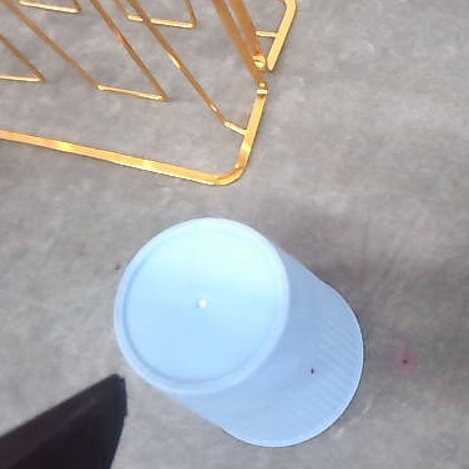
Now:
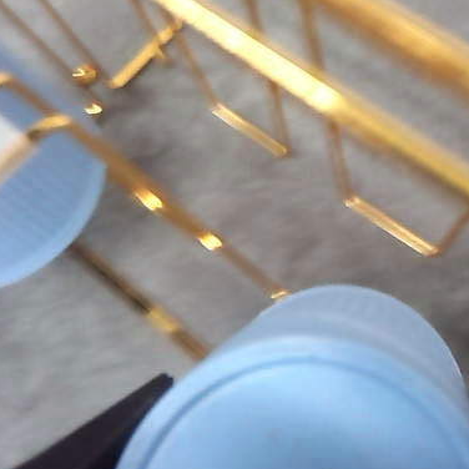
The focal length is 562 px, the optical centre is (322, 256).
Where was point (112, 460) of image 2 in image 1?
on the gripper
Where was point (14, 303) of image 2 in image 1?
out of view
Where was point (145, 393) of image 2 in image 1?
on the gripper
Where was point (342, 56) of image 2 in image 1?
out of view
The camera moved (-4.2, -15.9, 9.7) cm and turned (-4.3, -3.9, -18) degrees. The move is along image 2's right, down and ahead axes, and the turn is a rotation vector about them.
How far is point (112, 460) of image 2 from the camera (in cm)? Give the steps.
In image 1: it moves with the camera, so can't triangulate
Depth ≈ 8.8 cm
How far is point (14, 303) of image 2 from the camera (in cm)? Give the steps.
In image 1: out of view, so can't triangulate
Depth ≈ 24.8 cm
